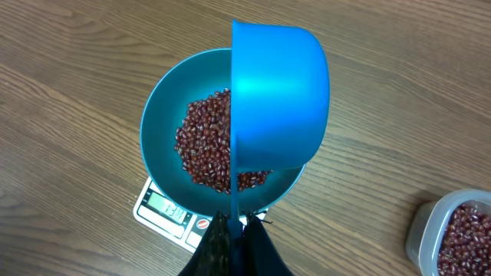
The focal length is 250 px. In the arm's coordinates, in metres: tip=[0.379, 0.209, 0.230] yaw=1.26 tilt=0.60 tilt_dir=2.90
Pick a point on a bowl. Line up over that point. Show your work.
Bowl: at (198, 77)
Going straight down, the gripper lands at: (251, 196)
Gap right in the image ≈ -0.061 m
Gap up in the image ≈ 0.133 m
Image right, in the arm's axes = (cos(yaw), sin(yaw)) = (cos(1.26), sin(1.26)) = (0.306, 0.952)
Image up, in the arm's axes = (-sin(yaw), cos(yaw)) = (-0.952, 0.306)
Move = gap right × image right + gap up × image up = -0.061 × (0.306, 0.952) + 0.133 × (-0.952, 0.306) = (-0.145, -0.017) m
New position = tip + move = (0.379, 0.209) + (-0.145, -0.017) = (0.234, 0.192) m
Length of the move = √((-0.145)² + (-0.017)²) = 0.146 m
Lined up before the move (within 0.02 m)? 0.146 ≥ 0.02, so no
